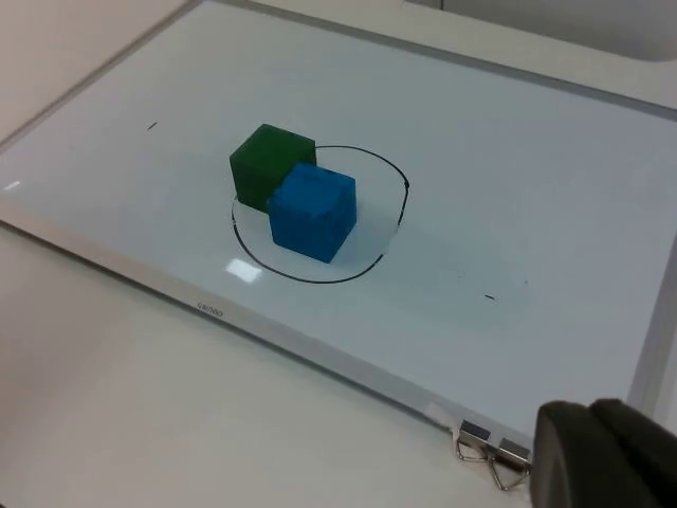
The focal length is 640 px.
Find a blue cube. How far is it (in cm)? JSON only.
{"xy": [313, 205], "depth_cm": 46.3}
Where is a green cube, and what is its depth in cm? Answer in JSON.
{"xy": [264, 159], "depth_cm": 50.1}
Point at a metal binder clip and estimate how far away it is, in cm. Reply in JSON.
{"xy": [511, 455], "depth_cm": 39.3}
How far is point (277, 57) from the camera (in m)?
0.686
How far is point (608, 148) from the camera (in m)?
0.569
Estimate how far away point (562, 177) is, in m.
0.548
